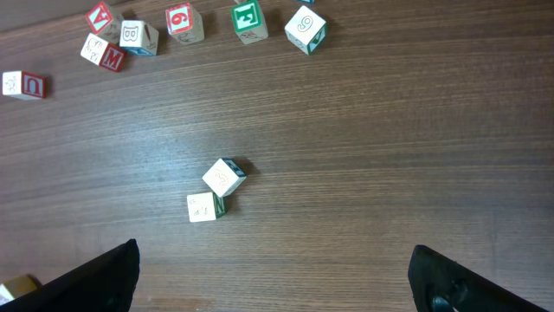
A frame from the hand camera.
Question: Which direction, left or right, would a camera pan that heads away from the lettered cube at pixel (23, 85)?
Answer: right

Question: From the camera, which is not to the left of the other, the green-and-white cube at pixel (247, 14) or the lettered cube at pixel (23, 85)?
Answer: the green-and-white cube

